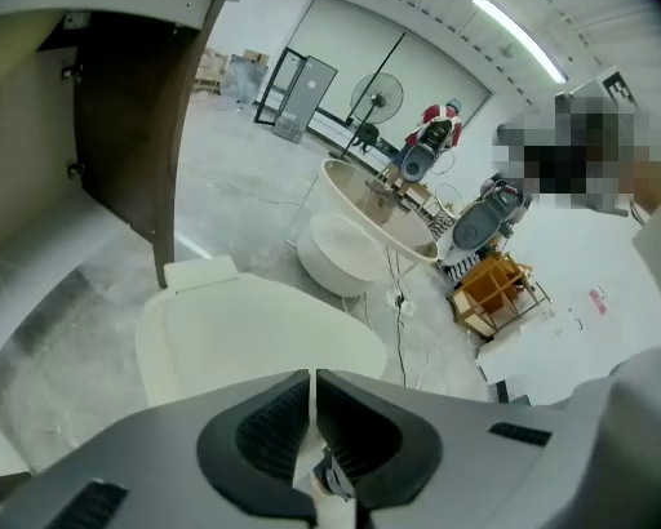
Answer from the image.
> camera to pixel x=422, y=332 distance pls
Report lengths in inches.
46.1
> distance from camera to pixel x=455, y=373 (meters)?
1.100
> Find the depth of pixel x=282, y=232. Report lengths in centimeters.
103.3
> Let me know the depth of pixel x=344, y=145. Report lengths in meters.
3.426
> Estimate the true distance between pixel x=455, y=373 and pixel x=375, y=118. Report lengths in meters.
3.271
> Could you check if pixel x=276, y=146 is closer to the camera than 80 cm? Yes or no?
No
